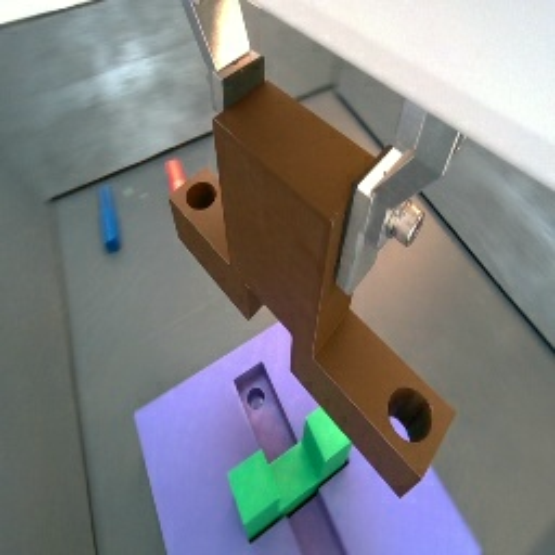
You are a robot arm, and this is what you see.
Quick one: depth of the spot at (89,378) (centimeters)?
41.0
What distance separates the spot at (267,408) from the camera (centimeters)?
35.6
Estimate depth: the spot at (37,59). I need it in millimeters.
526
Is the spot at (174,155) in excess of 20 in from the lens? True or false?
True.
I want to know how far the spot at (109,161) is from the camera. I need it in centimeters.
56.9
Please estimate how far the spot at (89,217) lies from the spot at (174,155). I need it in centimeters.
16.2
